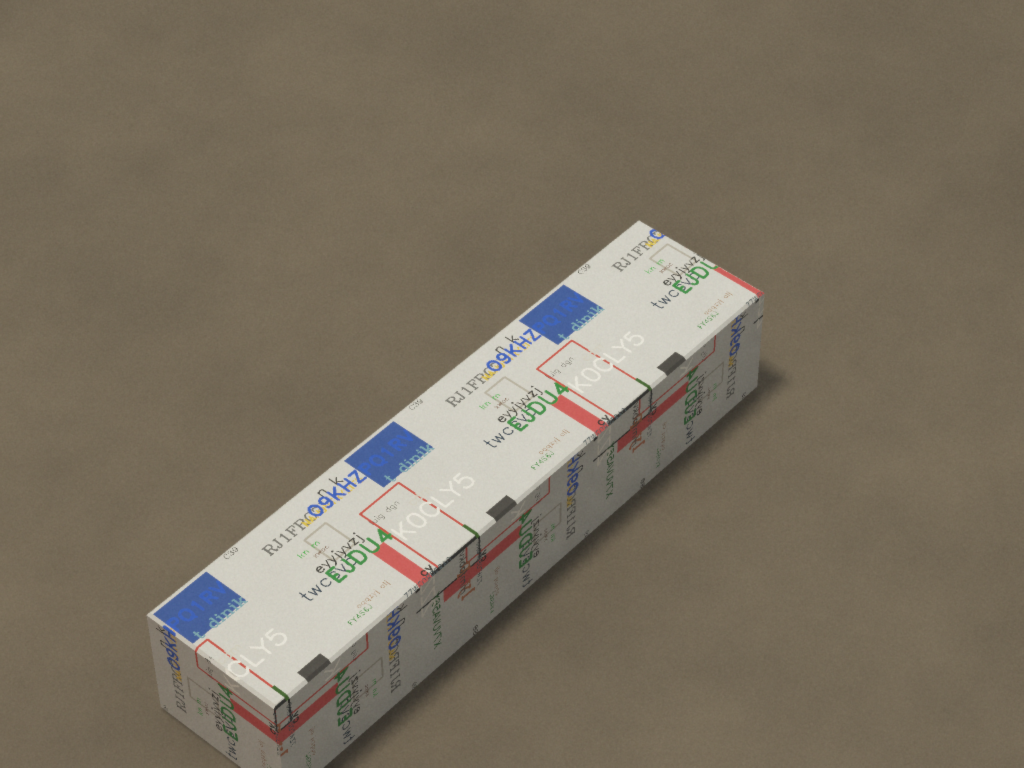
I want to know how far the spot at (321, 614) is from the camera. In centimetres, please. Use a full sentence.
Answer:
In this image, the depth of the spot at (321, 614) is roughly 68.7 centimetres.
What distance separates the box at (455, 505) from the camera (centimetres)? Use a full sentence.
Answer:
Along the camera's viewing axis, the box at (455, 505) is 71.1 centimetres out.
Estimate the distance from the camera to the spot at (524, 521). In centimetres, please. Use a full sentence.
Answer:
The spot at (524, 521) lies at roughly 72.0 centimetres from the camera.
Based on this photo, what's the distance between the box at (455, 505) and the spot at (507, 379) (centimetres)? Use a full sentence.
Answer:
Measured point to point, the box at (455, 505) and the spot at (507, 379) are 4.6 centimetres apart.
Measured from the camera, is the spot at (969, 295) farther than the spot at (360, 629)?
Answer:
Yes
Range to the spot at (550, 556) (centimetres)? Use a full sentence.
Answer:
The spot at (550, 556) lies at roughly 74.2 centimetres from the camera.
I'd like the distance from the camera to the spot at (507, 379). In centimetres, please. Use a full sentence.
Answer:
The depth of the spot at (507, 379) is 74.2 centimetres.
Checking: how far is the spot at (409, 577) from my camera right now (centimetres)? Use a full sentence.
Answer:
The spot at (409, 577) sits 69.5 centimetres from the camera.
